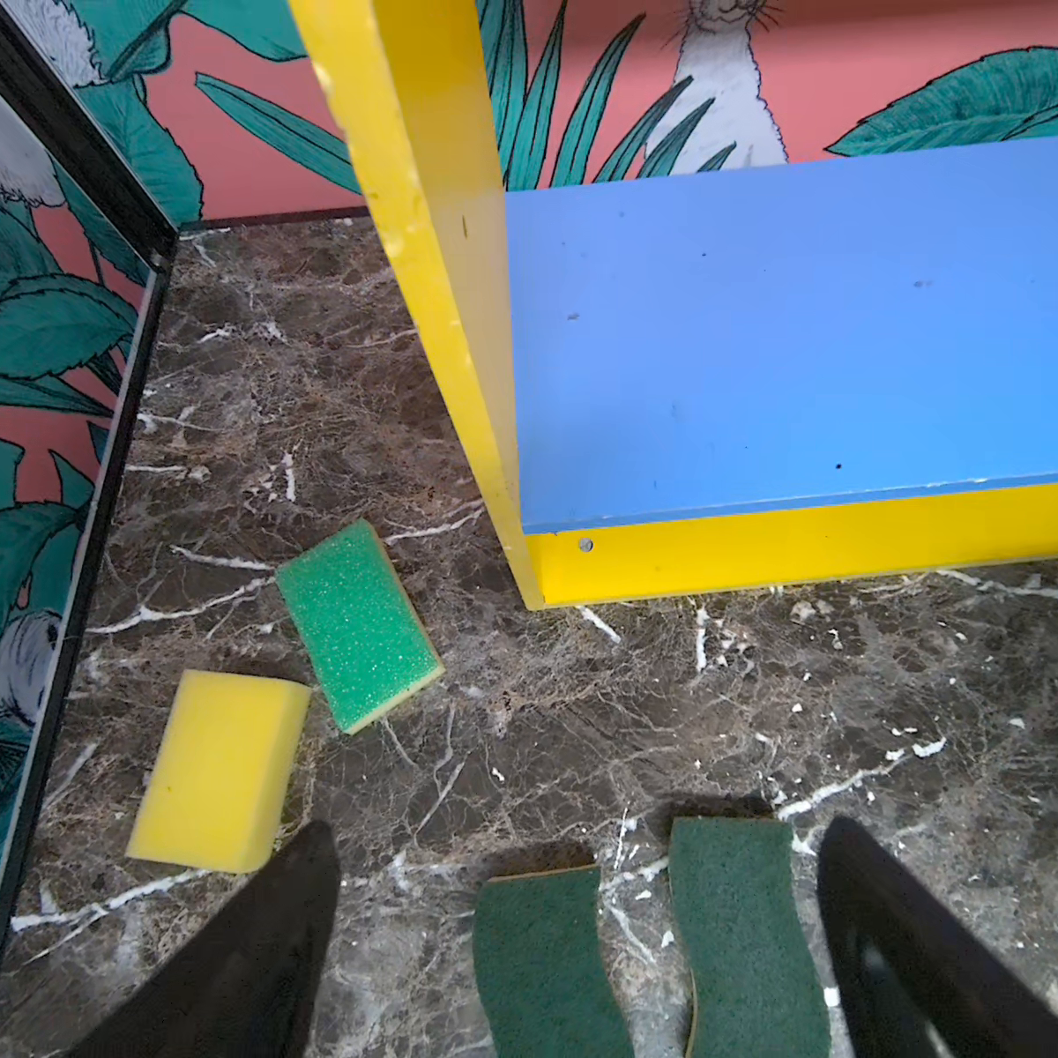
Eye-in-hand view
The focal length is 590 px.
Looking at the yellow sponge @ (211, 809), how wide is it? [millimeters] 76 mm
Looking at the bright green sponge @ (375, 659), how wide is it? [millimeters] 70 mm
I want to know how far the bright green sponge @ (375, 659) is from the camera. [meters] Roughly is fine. 0.38 m
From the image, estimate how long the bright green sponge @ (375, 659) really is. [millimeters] 116 mm
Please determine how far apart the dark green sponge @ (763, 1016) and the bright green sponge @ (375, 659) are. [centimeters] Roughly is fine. 28 cm
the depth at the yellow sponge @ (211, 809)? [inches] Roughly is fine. 13 in
